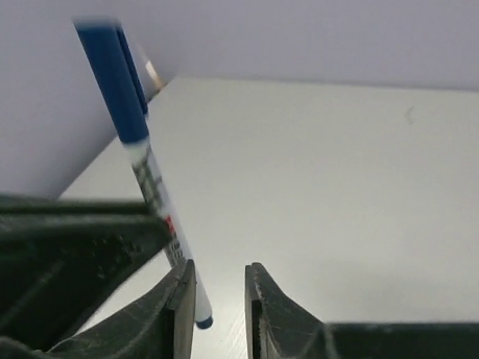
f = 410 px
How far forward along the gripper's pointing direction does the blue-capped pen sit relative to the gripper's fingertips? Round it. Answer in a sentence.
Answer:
The gripper's remaining advance to be level with the blue-capped pen is 4 cm.
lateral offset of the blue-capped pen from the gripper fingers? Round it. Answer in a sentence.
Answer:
The lateral shift required before the jaws line up with the blue-capped pen is 4 cm to the left.
